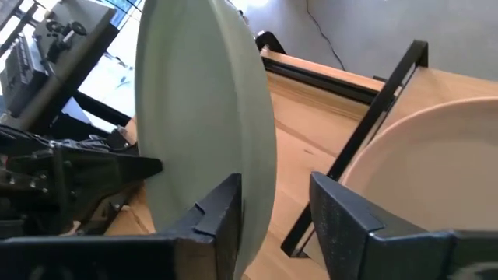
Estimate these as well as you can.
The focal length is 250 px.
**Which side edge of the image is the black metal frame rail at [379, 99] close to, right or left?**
right

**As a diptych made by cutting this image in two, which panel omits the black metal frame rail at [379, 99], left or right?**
left

